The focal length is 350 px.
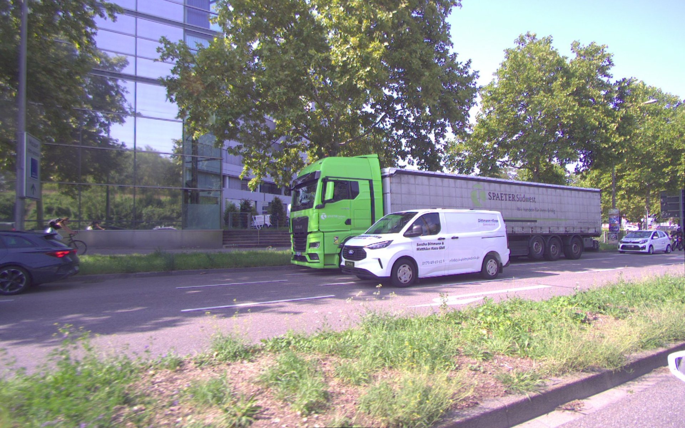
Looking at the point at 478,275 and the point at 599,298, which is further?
the point at 478,275

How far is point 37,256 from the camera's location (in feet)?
26.7

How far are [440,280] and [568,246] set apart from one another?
11.5 meters

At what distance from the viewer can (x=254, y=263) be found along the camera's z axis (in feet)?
42.3

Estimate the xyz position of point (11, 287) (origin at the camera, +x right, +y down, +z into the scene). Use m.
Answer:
(-8.18, 1.67, 8.61)

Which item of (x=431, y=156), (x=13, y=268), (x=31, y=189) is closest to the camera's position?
(x=13, y=268)

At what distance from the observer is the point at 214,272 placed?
453 inches

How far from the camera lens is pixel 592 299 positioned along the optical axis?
5400 mm

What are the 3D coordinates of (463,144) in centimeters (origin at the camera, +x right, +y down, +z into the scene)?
(820, -476, 2436)

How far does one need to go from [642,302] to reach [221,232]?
22297 millimetres

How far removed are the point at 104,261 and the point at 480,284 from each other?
41.8 feet

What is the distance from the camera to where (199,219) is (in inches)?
866

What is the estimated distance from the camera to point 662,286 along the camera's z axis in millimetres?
6117

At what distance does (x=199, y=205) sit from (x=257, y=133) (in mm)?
9217

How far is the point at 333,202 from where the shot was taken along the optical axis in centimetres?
1110

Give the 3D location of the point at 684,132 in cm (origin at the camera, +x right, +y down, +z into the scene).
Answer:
(2583, -612, 2671)

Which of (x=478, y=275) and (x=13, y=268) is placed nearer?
(x=13, y=268)

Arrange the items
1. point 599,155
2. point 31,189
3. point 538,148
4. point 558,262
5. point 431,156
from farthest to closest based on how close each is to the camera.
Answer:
1. point 538,148
2. point 599,155
3. point 431,156
4. point 558,262
5. point 31,189

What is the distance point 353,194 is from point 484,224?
4079 millimetres

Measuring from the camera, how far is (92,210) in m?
19.4

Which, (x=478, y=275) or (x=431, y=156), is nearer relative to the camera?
(x=478, y=275)

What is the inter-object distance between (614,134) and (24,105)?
2734 cm

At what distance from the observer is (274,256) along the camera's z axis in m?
13.9
